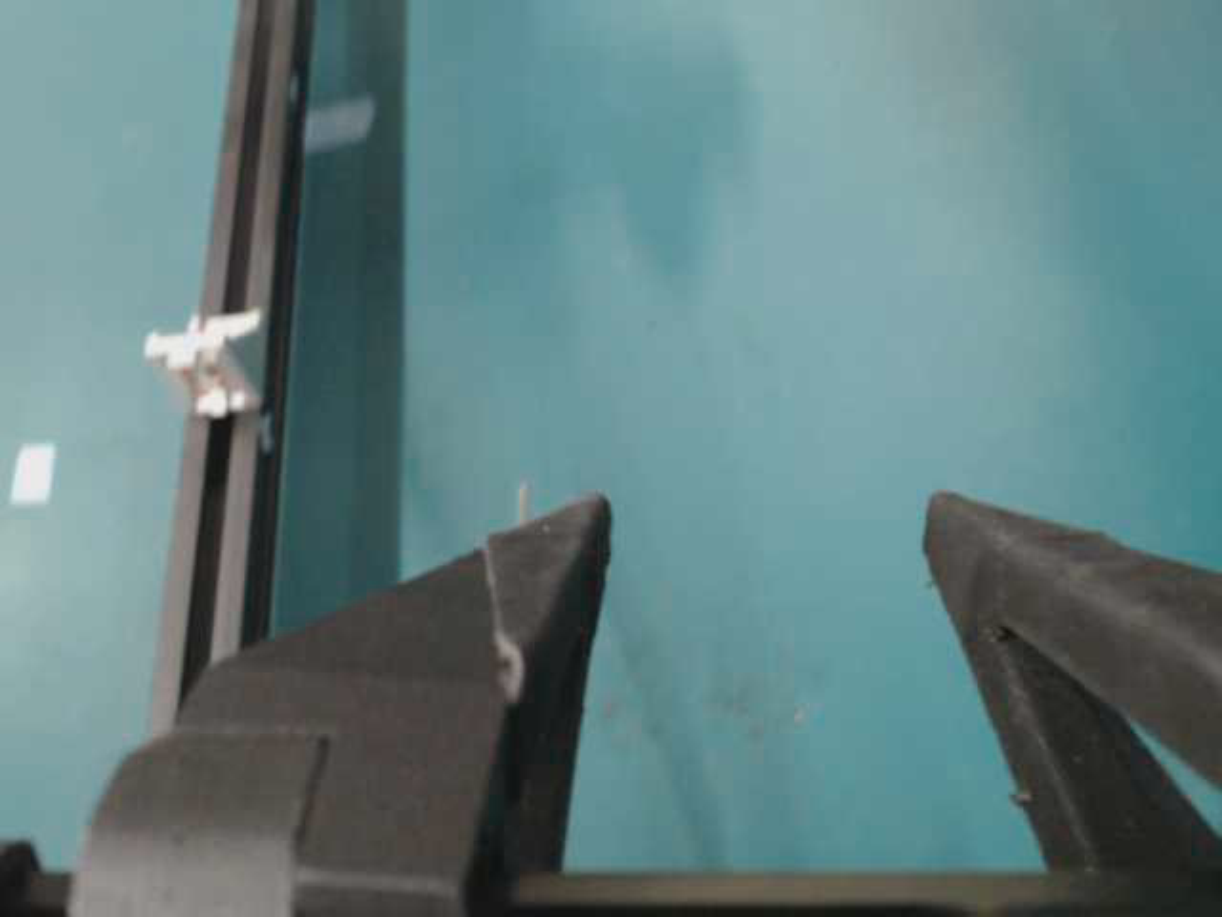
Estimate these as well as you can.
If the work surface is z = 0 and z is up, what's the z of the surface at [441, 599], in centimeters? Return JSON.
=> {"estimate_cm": 21.2}
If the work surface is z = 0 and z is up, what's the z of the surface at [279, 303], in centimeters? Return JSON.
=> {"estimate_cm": 2.8}
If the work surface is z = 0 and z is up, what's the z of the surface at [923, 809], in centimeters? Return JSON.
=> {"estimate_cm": 0.0}
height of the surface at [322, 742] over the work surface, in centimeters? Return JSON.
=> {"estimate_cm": 22.7}
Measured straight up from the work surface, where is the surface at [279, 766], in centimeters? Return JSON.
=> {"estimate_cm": 22.9}
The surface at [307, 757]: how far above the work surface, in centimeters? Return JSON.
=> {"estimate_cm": 22.8}
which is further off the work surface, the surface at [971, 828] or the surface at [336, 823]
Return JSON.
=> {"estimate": "surface at [336, 823]"}
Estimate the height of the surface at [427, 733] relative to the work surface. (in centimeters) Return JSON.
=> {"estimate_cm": 22.6}
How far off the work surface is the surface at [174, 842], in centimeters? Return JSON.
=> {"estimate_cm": 23.1}
